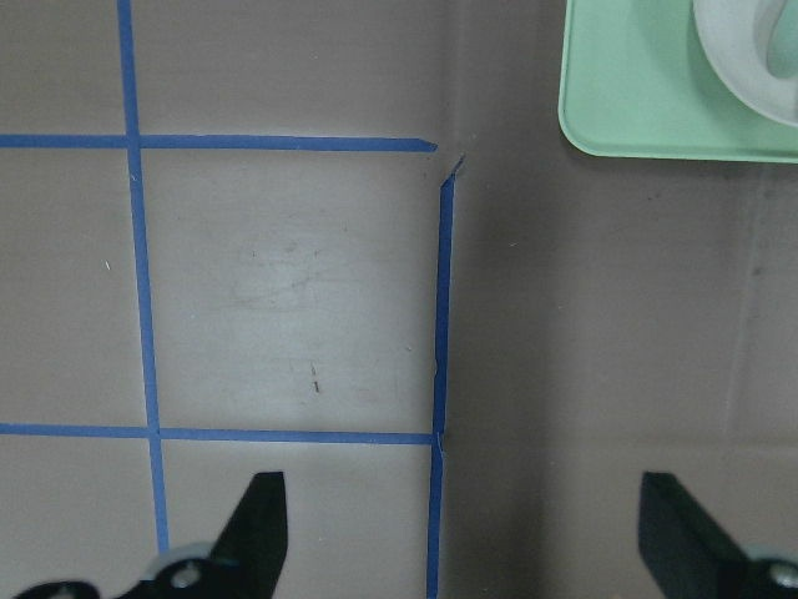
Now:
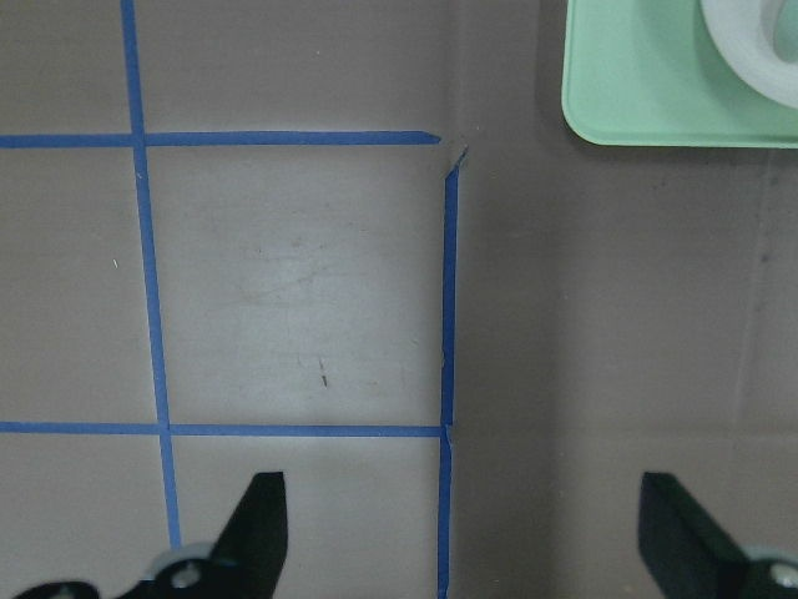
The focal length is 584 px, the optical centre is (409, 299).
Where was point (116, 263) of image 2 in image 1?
[108, 266]
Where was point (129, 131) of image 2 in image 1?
[123, 133]
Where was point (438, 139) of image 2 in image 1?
[434, 146]
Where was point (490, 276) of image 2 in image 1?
[484, 284]
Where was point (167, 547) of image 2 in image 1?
[156, 552]
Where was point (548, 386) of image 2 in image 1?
[540, 395]
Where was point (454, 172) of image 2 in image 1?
[450, 180]
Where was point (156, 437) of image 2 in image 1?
[146, 441]
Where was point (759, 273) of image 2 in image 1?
[751, 286]
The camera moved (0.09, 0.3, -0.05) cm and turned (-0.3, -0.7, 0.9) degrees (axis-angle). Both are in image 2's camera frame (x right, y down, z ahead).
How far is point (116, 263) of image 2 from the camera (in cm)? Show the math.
Match in image 1: (108, 266)
Lens distortion: small
Without the rotation = (108, 266) rotated by (0.3, 0.7, -0.9) degrees = (116, 268)
Shift in y = 268 − 263 = 5 px, too small to triangulate
Estimated depth ≈ 46.6 cm
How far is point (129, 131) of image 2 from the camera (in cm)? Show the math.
Match in image 1: (123, 133)
Lens distortion: small
Without the rotation = (123, 133) rotated by (0.3, 0.7, -0.9) degrees = (129, 135)
Shift in y = 135 − 131 = 4 px, too small to triangulate
Estimated depth ≈ 44.4 cm
